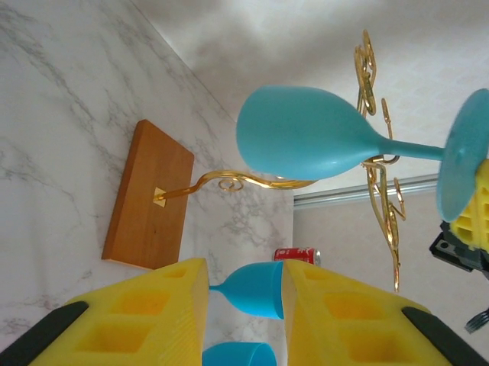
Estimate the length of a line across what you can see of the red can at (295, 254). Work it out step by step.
Physical span ≈ 11.8 cm
Edges: (274, 252), (319, 257)
Apparent span = √((319 - 274)² + (257 - 252)²) = 45 px
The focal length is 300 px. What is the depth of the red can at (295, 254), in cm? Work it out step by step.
Depth = focal length × physical span / apparent span = 300 × 11.8 / 45 = 78.7 cm
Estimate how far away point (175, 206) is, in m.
0.479
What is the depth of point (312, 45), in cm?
52.8
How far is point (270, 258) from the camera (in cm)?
79.0
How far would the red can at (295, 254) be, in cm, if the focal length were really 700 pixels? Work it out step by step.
Depth = focal length × physical span / apparent span = 700 × 11.8 / 45 = 183.6 cm
